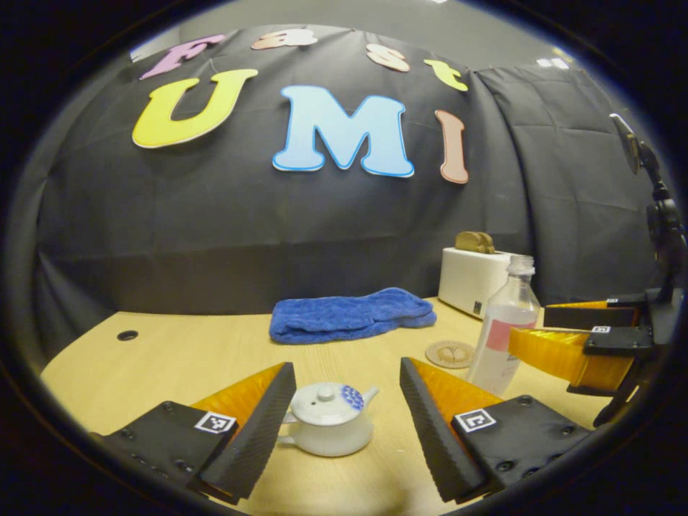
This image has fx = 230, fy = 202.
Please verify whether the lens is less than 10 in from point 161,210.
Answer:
no
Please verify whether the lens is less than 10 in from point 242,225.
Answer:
no
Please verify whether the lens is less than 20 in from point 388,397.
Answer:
yes
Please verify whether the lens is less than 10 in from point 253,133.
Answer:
no
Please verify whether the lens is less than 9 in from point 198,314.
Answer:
no
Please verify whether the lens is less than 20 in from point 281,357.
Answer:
yes
